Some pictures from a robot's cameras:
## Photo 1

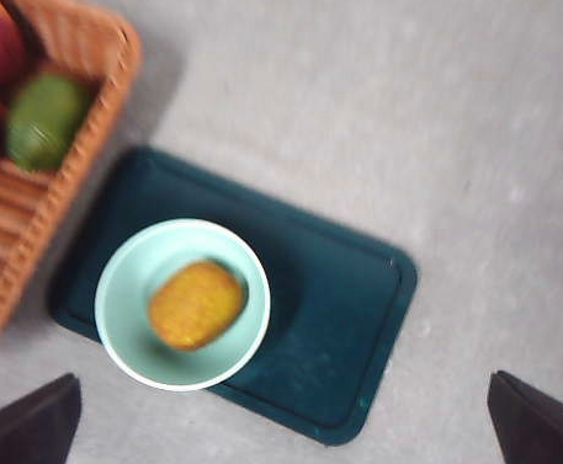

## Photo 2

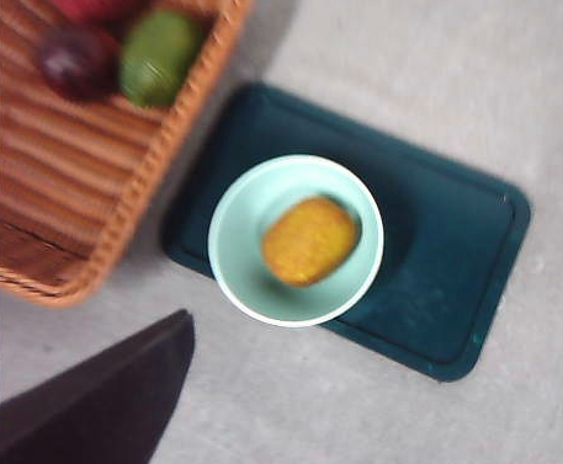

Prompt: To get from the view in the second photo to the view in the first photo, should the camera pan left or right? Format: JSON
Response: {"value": "right"}

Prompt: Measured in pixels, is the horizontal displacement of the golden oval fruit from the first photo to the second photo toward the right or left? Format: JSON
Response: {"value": "right"}

